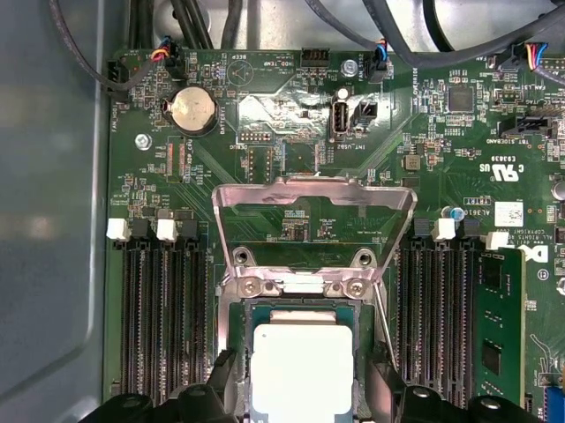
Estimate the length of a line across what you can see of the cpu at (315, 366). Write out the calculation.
True span: about 4.5 cm
Edge pixels: (249, 366), (353, 366)
Span in pixels = 353 - 249 = 104 px
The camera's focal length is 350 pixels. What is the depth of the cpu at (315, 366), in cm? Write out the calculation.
Depth = focal length * true span / span in pixels = 350 * 4.5 / 104 = 15.1 cm
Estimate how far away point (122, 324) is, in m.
0.156
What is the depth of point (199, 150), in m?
0.161
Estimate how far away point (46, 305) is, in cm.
12.4
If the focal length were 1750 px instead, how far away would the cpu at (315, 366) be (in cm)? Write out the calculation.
Depth = focal length * true span / span in pixels = 1750 * 4.5 / 104 = 75.7 cm
